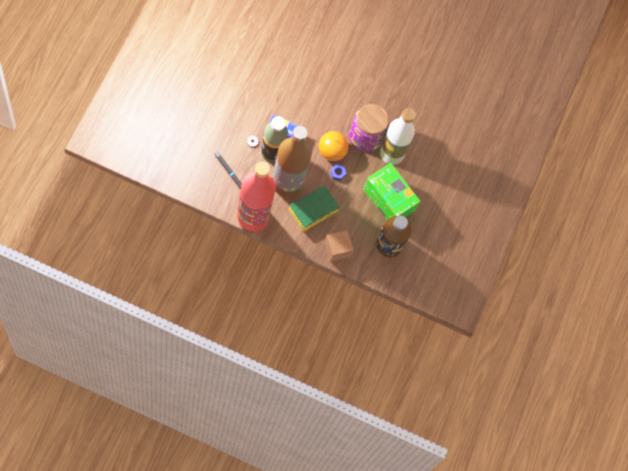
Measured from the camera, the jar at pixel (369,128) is 3.14 meters away.
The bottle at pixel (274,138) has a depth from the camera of 3.08 meters.
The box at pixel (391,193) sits 3.13 meters from the camera.
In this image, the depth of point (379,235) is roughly 3.12 meters.
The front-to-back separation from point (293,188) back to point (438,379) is 0.68 meters.
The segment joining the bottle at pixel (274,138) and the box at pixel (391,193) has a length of 0.30 meters.
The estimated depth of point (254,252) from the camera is 3.87 meters.
